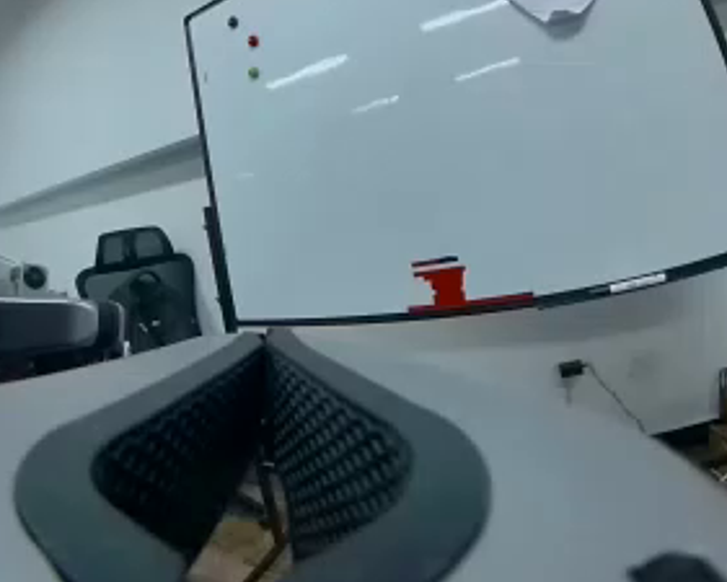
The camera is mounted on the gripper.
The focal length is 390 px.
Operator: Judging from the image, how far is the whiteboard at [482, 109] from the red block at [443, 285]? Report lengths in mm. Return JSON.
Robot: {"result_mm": 368}
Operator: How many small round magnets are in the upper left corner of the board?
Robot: Three magnets
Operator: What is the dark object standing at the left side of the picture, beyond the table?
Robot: It is a black office chair with a headrest.
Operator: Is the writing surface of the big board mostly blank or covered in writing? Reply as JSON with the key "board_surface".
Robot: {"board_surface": "mostly blank"}
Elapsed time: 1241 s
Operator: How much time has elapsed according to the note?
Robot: The elapsed time is 1241 s.
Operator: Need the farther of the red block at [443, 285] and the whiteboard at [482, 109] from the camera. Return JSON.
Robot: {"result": "red block"}
